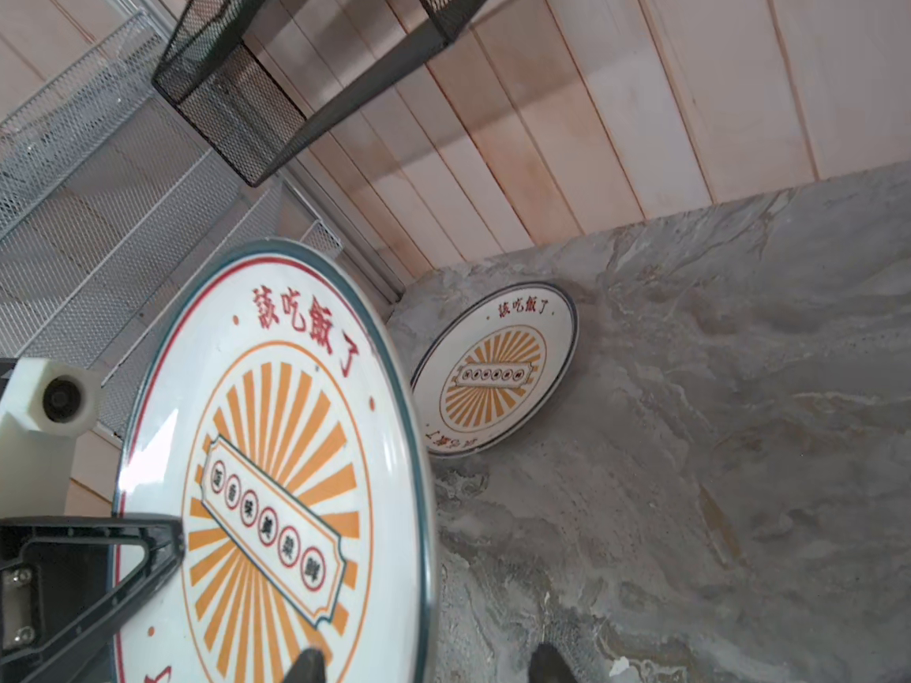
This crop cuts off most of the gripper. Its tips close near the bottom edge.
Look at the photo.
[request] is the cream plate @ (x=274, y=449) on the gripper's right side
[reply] no
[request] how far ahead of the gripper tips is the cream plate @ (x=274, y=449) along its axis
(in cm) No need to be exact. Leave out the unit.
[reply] 8
